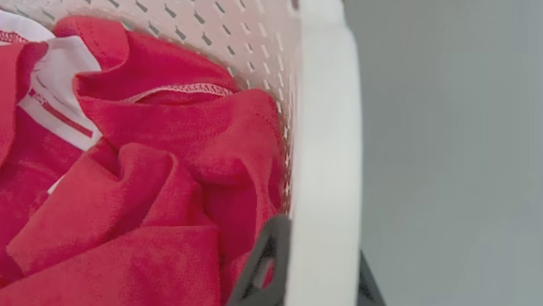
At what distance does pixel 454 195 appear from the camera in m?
0.193

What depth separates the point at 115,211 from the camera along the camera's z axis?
6.85 inches

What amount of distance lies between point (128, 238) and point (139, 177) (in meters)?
0.024

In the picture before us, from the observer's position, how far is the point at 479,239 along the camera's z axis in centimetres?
18.6

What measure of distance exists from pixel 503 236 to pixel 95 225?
0.535 feet

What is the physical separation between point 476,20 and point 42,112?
18.9 centimetres

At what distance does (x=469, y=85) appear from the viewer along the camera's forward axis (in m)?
0.197

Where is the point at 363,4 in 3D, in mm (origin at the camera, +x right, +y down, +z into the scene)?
(43, -70, 220)

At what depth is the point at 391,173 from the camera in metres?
0.204

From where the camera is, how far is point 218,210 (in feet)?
0.602

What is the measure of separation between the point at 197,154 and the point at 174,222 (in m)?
0.028

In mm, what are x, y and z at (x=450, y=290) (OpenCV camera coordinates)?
(75, 58, 186)

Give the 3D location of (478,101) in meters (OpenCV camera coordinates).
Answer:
(0.089, -0.022, 0.195)

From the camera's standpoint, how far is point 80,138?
197 millimetres

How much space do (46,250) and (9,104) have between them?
6.0 centimetres

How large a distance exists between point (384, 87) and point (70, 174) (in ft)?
0.451

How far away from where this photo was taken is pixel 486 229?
186mm

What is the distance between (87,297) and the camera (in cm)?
16.6
